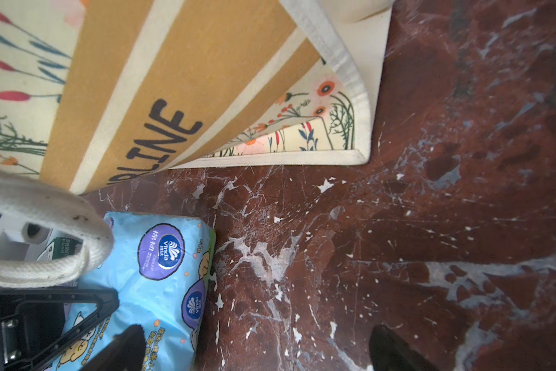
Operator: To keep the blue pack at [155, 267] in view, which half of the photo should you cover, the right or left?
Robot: right
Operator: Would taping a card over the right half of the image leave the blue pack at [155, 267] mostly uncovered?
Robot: yes
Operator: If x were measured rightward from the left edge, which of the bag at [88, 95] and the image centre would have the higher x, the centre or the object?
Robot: the centre
